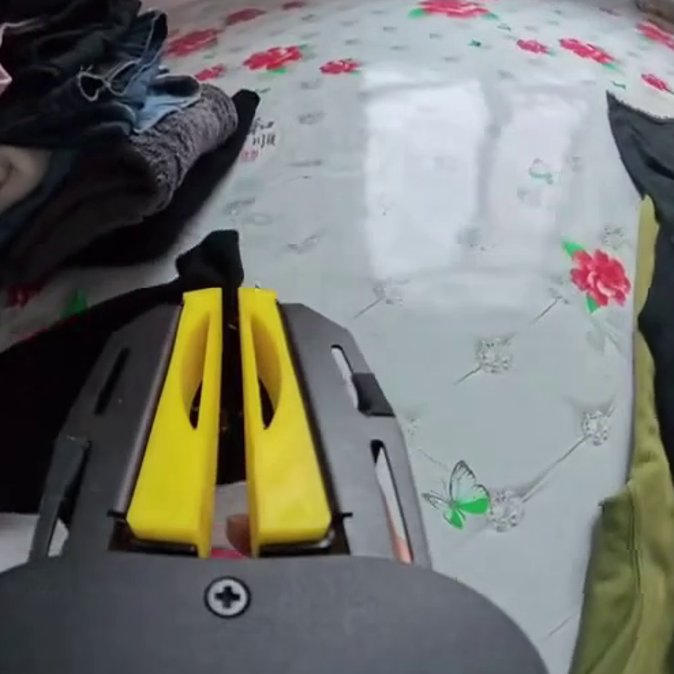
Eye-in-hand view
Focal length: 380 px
Which has more distance from the camera: the spot at pixel [93, 26] or the spot at pixel [478, 111]?
Answer: the spot at pixel [478, 111]
How far off is the spot at pixel [116, 616] from whoever took this picture in millimeters?
Answer: 39 millimeters
Is it the spot at pixel [220, 63] or the spot at pixel [113, 216] that's farther from the camera?
Answer: the spot at pixel [220, 63]
